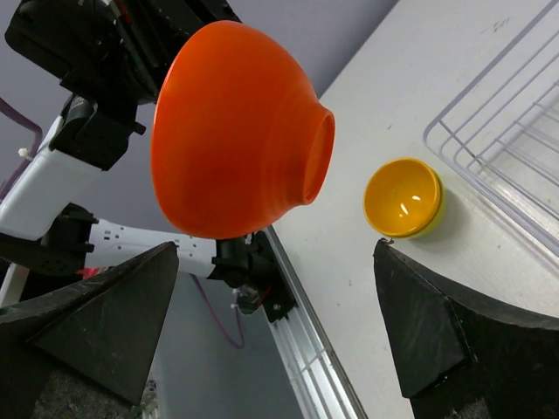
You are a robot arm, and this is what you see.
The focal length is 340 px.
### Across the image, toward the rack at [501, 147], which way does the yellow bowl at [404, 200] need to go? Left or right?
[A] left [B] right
B

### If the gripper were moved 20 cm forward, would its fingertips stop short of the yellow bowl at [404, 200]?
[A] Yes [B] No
A

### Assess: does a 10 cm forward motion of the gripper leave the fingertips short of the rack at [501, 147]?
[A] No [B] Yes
B

